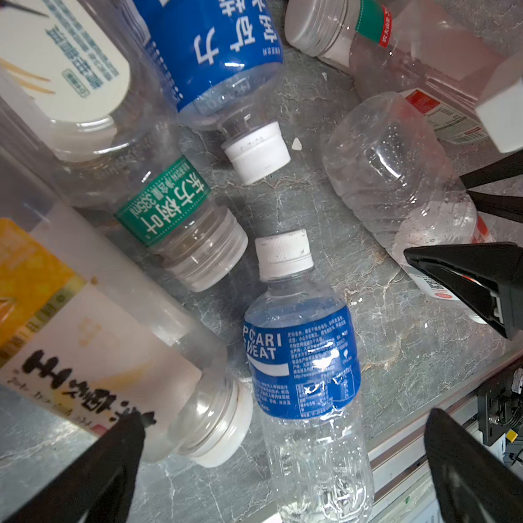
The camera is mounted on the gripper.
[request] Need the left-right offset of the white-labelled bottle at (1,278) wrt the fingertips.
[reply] 8.2 cm left.
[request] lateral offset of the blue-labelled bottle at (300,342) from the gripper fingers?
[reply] 0.9 cm right.
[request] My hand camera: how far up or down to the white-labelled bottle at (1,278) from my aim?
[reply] 4.4 cm up.
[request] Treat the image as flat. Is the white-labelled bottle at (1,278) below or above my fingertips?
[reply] Above.
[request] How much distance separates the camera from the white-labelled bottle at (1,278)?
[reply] 8.6 cm.
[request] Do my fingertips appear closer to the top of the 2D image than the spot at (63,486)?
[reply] Yes.
